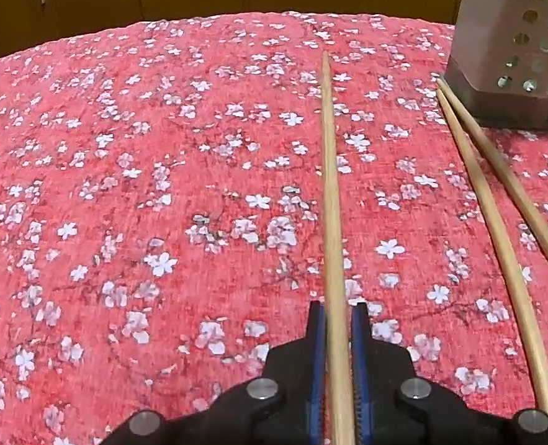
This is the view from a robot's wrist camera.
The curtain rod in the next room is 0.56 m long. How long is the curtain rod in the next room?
The curtain rod is 0.56 m long.
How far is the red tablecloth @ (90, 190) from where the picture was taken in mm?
176 mm.
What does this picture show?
A black gripper is positioned around a thin wooden stick on a floral cloth, with two more sticks and a container with holes to the right.
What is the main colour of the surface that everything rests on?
It is mainly a pinkish red.
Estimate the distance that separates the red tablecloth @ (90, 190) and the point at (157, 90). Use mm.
88 mm.
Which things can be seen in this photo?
There are three thin wooden sticks that look like chopsticks, a floral cloth, a container with holes and a black gripper.
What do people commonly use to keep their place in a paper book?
A bookmark
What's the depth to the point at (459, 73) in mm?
195 mm.
